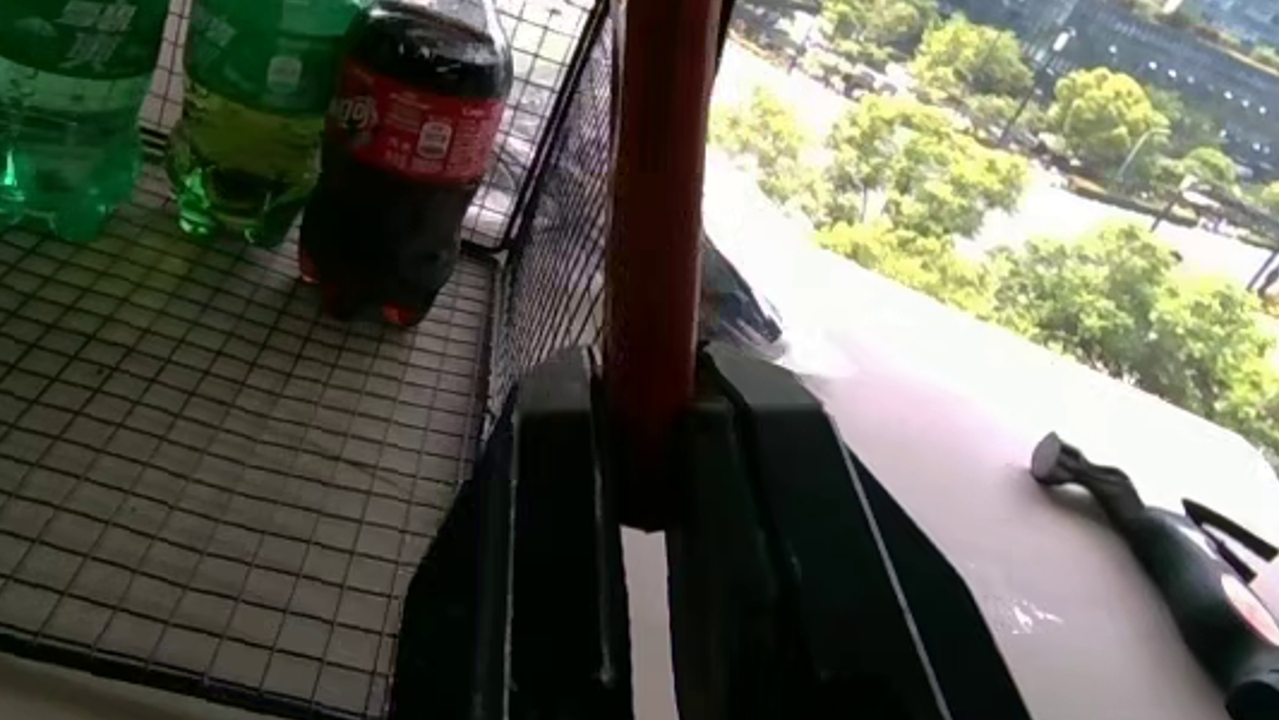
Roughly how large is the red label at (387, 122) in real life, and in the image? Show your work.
True size ≈ 5.7 cm
Opposite edges: (332, 108), (490, 149)
Size in pixels = √((490 − 332)² + (149 − 108)²) = 163 px
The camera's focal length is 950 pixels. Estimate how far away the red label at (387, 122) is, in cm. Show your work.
Depth = focal length × true size / size in pixels = 950 × 5.7 / 163 = 33.2 cm
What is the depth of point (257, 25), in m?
0.319
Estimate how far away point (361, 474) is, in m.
0.291
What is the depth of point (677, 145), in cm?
7.6
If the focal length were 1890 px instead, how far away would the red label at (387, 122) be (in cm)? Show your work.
Depth = focal length × true size / size in pixels = 1890 × 5.7 / 163 = 66.1 cm
